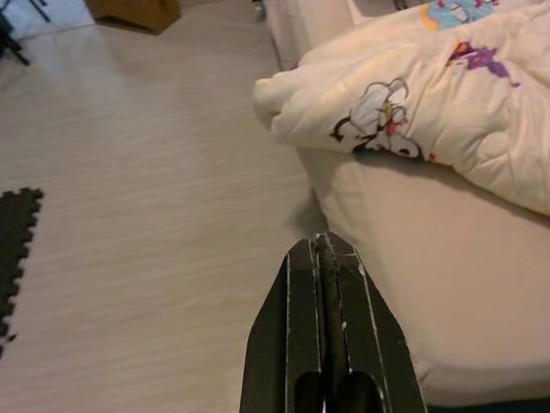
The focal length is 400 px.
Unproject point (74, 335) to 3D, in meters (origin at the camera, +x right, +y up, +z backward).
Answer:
(-0.455, -0.292, -0.926)

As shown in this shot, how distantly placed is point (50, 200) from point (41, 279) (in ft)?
0.916

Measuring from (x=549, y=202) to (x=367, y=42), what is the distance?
1.219 ft

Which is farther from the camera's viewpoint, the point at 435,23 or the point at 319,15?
the point at 319,15

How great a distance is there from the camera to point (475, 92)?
0.492 m

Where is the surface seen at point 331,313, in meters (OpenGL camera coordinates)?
(0.011, -0.020, -0.076)

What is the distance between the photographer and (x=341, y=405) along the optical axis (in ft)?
0.223

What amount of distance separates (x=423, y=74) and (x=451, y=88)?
0.042 m

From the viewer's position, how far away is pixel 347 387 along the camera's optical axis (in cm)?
6.7

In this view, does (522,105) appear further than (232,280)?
No

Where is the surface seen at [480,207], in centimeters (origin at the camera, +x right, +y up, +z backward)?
(27.5, -0.2, -52.6)

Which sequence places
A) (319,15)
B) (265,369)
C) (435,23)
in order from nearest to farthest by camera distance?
(265,369) → (435,23) → (319,15)

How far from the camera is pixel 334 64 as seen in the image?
598 millimetres

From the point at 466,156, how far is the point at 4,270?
111.6 cm

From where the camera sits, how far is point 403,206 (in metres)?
0.547

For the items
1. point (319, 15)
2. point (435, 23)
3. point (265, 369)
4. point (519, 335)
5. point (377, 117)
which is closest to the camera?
point (265, 369)

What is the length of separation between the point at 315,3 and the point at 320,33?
10.6 centimetres

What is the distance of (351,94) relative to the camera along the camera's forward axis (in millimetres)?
545

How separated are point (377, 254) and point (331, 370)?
0.459 m

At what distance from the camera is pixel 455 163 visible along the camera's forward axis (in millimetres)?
523

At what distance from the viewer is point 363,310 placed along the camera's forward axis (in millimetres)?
74

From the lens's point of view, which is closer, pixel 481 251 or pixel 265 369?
pixel 265 369

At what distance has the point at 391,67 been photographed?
53.0cm
